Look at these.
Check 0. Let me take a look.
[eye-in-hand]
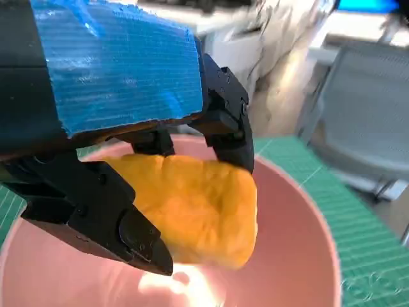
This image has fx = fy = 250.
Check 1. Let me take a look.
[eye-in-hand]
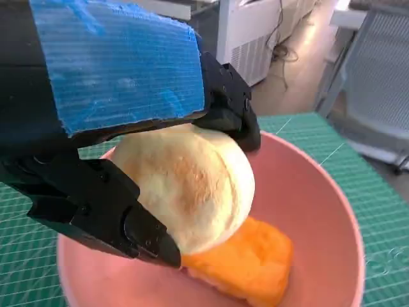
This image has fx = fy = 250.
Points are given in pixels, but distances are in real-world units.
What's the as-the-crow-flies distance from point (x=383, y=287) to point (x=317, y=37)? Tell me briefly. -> Looks like 316.3 cm.
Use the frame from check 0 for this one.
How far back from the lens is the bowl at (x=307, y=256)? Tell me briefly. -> Somewhere near 18.2 cm.
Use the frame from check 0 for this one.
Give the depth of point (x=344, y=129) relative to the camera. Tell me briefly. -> About 91.9 cm.
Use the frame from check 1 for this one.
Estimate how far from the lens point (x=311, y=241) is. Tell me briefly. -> Roughly 20.6 cm from the viewpoint.
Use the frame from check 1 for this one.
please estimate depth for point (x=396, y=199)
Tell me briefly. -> Maybe 30.8 cm.
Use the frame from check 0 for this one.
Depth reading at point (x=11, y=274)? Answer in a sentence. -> That's 12.9 cm.
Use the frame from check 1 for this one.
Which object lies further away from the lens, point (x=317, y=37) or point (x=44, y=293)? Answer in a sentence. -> That would be point (x=317, y=37).
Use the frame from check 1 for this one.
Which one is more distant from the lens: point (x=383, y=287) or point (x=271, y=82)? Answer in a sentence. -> My answer is point (x=271, y=82).
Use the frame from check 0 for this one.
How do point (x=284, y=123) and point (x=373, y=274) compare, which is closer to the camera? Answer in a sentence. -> That's point (x=373, y=274).
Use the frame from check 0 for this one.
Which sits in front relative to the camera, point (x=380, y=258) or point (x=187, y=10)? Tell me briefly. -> Point (x=380, y=258), I think.
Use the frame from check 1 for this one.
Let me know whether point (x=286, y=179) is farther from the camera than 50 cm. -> no
